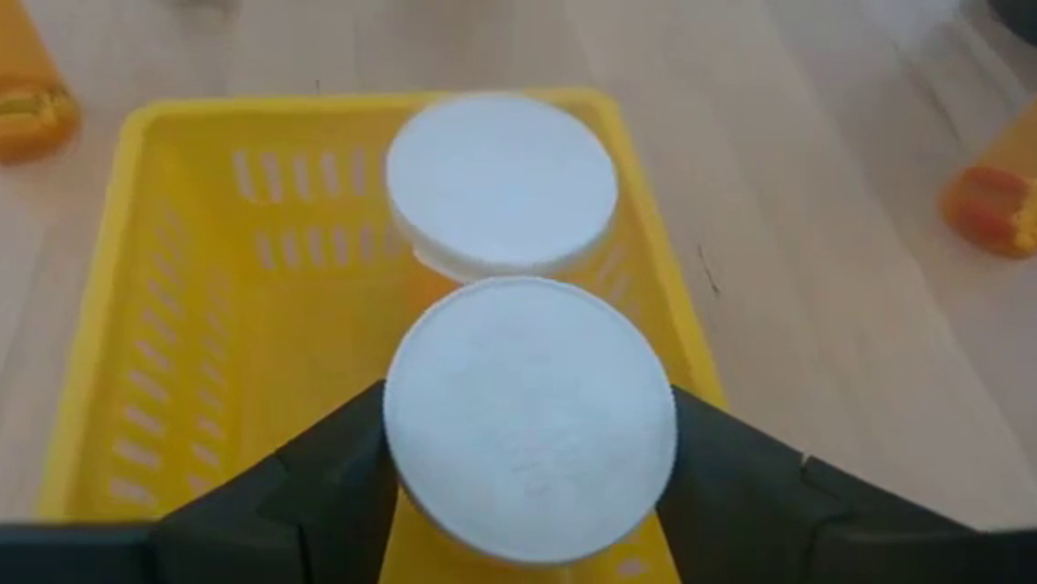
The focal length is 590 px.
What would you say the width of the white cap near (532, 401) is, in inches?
1.8in
